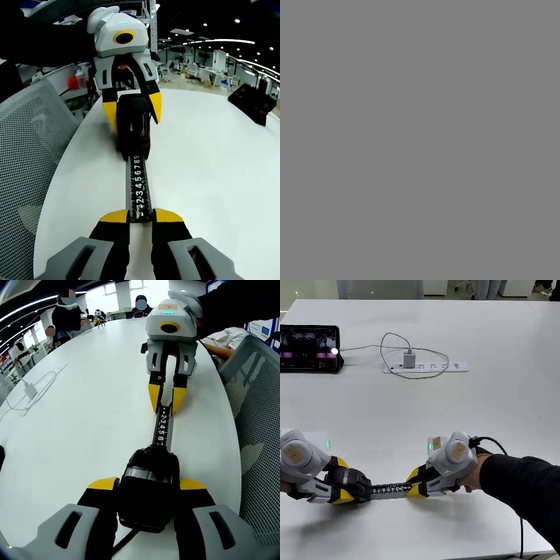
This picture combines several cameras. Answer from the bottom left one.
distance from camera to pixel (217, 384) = 10.2 in
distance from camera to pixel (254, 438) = 6.1 in
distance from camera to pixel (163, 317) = 4.4 in
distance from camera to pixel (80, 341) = 28.8 in
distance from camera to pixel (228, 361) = 9.5 in
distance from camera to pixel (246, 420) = 7.4 in
